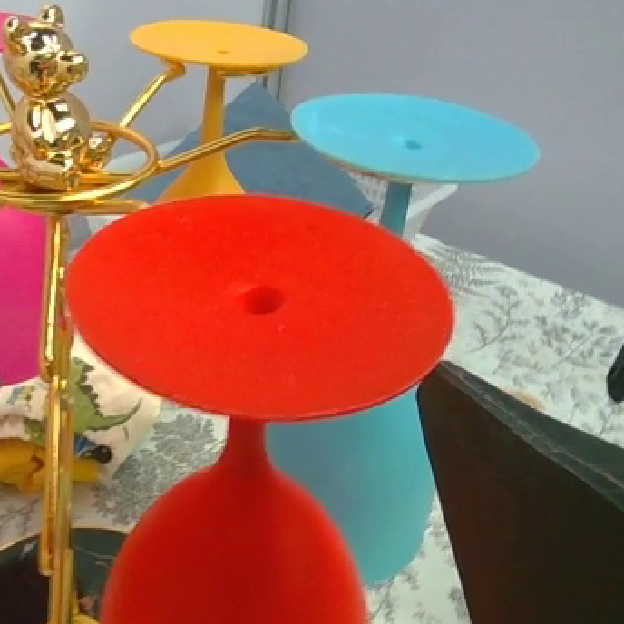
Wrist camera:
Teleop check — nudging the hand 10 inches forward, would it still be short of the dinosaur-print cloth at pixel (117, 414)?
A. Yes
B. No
B
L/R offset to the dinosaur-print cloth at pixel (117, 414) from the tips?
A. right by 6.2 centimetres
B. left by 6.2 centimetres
B
